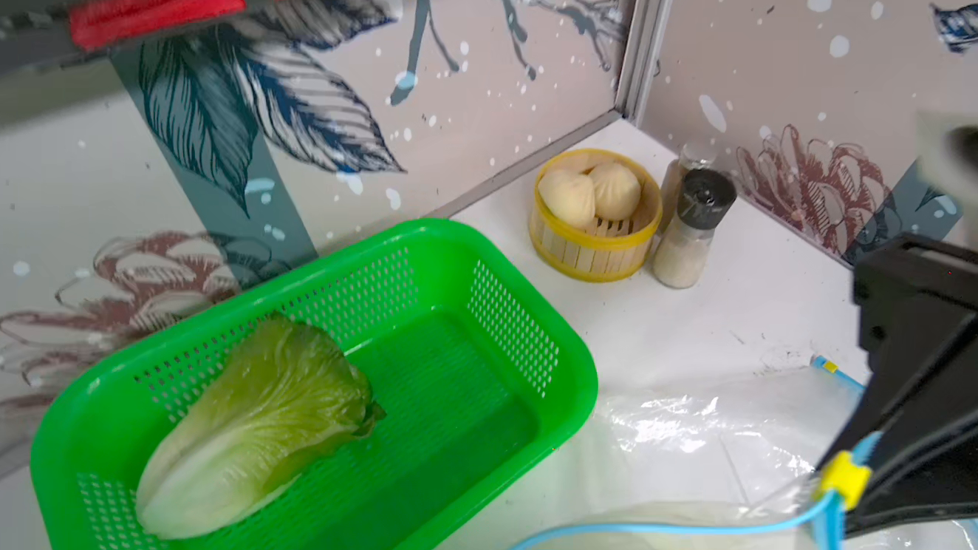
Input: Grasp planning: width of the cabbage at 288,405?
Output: 3.8in.
